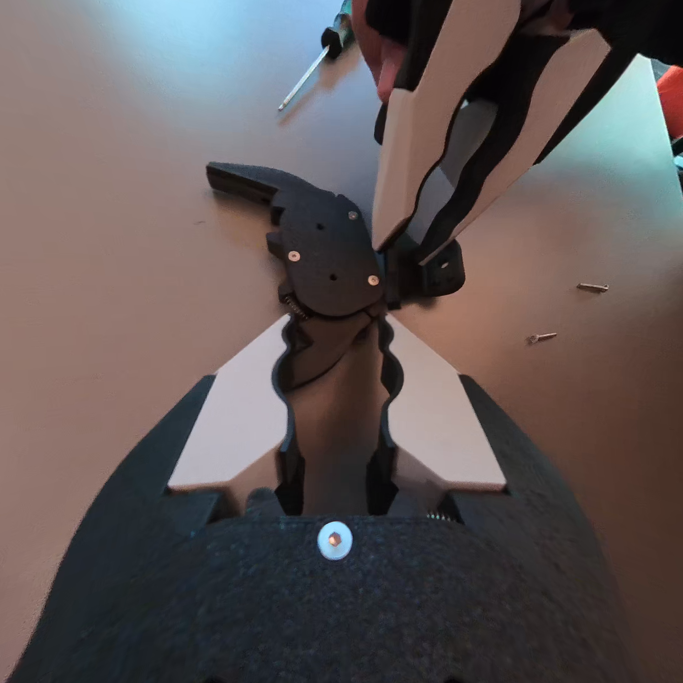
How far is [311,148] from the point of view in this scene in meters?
0.194

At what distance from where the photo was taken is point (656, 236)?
228 mm

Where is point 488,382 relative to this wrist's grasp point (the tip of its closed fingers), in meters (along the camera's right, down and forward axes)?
(0.085, 0.038, 0.013)

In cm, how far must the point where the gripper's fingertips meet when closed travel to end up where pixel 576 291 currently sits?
16.9

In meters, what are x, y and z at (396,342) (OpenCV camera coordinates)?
(0.021, 0.000, 0.108)

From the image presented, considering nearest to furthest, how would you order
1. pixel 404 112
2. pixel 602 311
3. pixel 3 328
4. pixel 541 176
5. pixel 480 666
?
pixel 480 666, pixel 404 112, pixel 3 328, pixel 602 311, pixel 541 176

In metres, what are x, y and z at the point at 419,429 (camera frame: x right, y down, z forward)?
(0.020, 0.023, 0.074)

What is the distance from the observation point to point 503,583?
45 millimetres

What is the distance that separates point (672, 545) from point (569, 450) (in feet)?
0.234

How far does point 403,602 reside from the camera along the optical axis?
0.043m

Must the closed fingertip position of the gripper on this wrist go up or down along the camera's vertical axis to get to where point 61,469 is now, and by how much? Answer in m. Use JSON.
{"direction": "down", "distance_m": 0.068}

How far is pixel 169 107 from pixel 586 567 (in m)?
0.278

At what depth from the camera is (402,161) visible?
0.380 ft

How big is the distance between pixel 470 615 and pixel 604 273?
0.830 feet

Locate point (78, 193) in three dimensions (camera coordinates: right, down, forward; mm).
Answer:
(-144, -81, 157)

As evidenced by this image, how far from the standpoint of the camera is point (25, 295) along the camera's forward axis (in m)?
0.137

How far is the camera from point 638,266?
0.214m

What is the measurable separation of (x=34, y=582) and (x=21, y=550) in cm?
1.3

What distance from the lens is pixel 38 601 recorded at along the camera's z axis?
10.7cm

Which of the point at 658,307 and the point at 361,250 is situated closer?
the point at 361,250

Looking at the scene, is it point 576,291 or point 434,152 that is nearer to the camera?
point 434,152

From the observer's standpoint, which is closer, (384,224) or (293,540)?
(293,540)

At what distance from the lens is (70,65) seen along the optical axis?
18.0 centimetres

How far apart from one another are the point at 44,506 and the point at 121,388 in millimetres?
51

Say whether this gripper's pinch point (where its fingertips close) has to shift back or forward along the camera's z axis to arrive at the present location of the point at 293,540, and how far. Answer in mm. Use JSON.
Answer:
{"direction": "back", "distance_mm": 103}

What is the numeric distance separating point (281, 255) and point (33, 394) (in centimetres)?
12.8

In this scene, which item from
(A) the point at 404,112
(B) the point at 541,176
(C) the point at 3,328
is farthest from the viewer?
(B) the point at 541,176
